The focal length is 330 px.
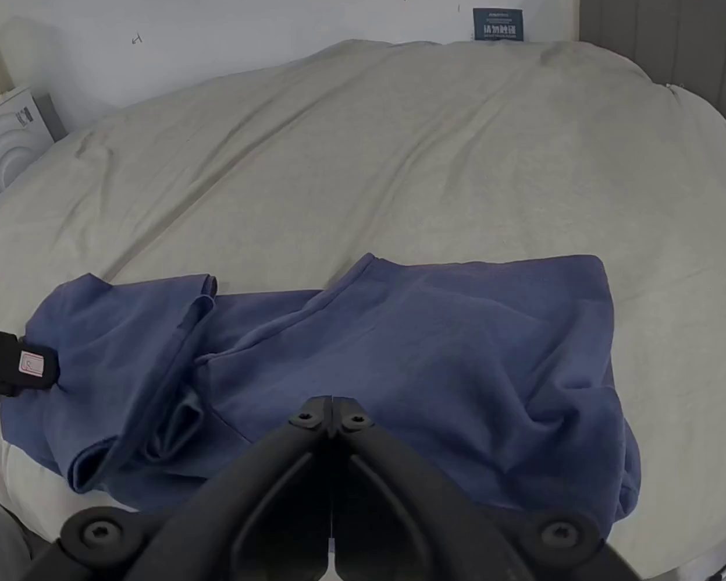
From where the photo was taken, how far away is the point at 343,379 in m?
0.161

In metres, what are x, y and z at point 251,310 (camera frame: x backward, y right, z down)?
(-0.216, -0.075, 0.015)

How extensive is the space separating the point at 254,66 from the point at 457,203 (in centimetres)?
104.6

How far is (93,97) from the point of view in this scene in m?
0.929

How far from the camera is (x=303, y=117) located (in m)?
0.443

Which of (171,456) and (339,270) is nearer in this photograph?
(171,456)

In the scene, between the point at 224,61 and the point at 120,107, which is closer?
the point at 224,61

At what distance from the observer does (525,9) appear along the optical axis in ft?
2.392

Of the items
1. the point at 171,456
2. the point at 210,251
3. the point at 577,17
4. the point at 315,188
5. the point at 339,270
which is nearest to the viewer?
the point at 171,456

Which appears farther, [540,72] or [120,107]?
[120,107]

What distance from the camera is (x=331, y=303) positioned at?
209mm

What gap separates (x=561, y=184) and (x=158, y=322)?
364 mm

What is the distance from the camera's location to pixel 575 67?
0.488 metres

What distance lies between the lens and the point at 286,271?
25.2 cm

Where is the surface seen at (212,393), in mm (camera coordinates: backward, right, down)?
(-177, -87, 63)

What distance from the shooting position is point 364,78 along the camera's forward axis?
547 millimetres

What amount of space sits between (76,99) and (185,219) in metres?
1.455

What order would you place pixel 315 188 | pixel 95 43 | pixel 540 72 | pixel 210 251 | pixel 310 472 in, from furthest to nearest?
pixel 95 43 → pixel 540 72 → pixel 315 188 → pixel 210 251 → pixel 310 472

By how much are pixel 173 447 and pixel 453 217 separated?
262 millimetres

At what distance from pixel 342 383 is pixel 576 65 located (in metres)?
0.767

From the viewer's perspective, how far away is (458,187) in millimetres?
290

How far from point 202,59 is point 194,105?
473 mm

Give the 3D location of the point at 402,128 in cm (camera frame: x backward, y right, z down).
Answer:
(-37.7, 5.3, -19.8)
